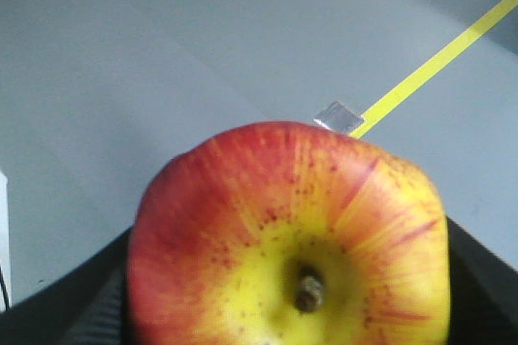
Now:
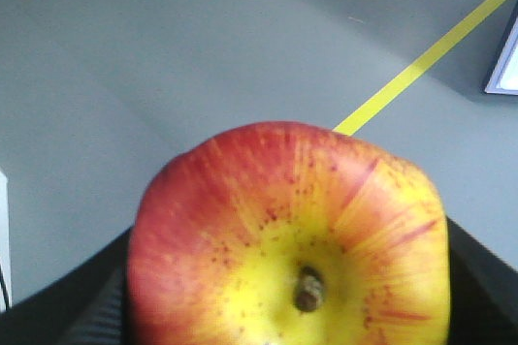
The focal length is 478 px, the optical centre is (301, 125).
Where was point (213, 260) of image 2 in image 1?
moved
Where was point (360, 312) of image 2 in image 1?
moved
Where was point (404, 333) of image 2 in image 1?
moved
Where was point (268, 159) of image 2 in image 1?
moved
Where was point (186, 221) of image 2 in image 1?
moved
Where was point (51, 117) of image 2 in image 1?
[133, 70]
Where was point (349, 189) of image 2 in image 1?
moved
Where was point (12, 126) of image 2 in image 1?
[97, 77]
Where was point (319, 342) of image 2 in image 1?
moved
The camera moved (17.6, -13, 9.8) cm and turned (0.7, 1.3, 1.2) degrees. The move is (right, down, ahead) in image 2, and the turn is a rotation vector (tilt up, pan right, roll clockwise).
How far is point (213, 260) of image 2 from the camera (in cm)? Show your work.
Match in image 1: it moved, so can't triangulate
Depth ≈ 9.2 cm
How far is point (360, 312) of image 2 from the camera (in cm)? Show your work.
Match in image 1: it moved, so can't triangulate
Depth ≈ 9.2 cm
